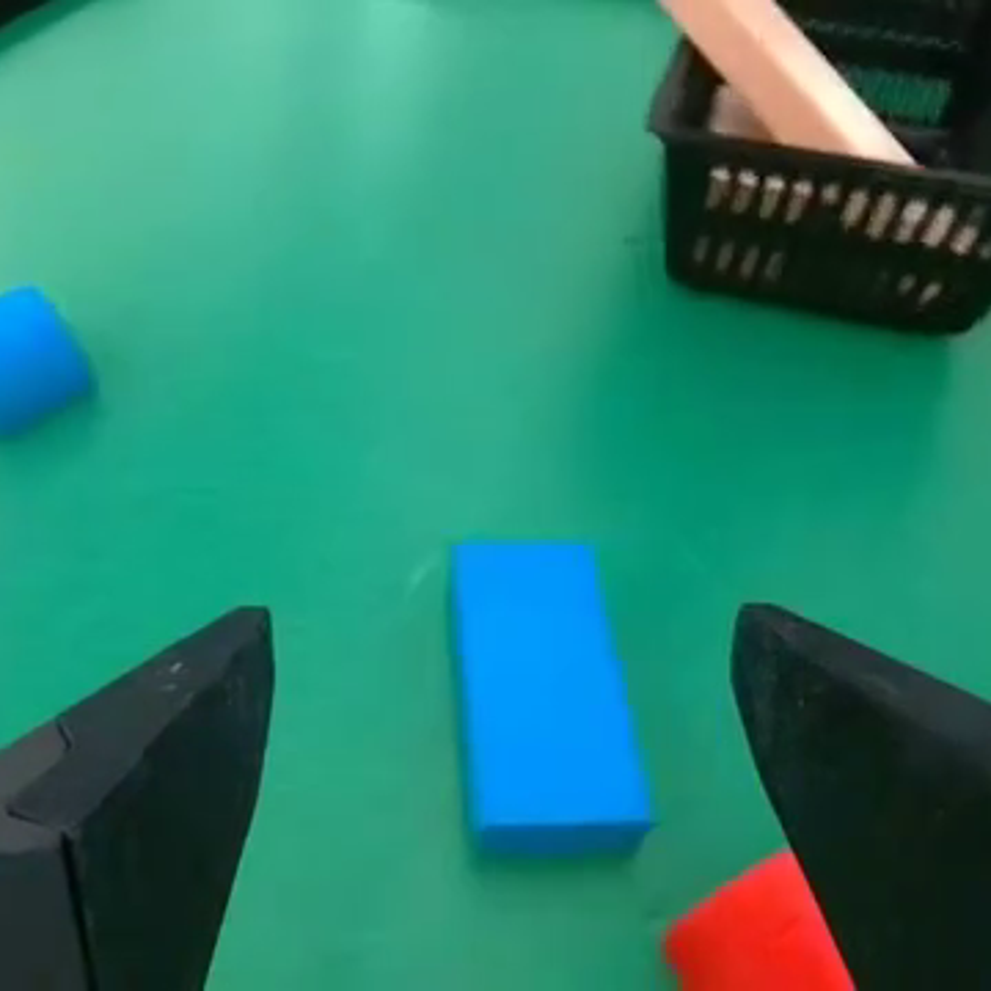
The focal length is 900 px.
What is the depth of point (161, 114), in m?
0.343
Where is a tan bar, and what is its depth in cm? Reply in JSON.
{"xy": [780, 70], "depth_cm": 23.0}
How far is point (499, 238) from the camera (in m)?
0.287
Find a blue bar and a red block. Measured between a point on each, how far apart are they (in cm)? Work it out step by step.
Blue bar: pixel (546, 692), depth ≈ 16.2 cm
Red block: pixel (752, 923), depth ≈ 13.4 cm
Offset in the image plane ≈ 4.0 cm
Depth offset = 16.2 - 13.4 = 2.8 cm
Total distance = sqrt(offset in the image plane^2 + depth offset^2) = sqrt(4.0^2 + 2.8^2) = 4.9 cm
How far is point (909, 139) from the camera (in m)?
0.322
